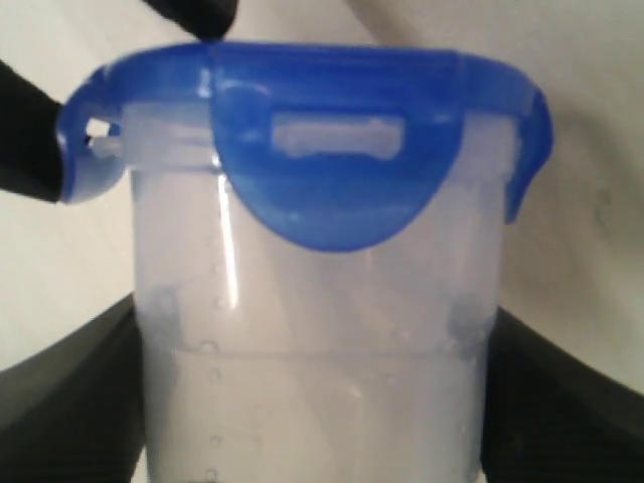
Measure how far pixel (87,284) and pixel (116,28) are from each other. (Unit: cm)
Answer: roughly 14.0 centimetres
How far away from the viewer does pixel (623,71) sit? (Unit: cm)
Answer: Estimated at 12.8 centimetres.
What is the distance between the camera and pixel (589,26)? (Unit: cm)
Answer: The depth is 12.8 centimetres.
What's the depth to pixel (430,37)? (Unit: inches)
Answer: Looks like 5.8 inches.
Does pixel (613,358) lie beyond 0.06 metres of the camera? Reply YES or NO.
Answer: YES
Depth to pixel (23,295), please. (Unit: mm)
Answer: Somewhere near 307 millimetres.
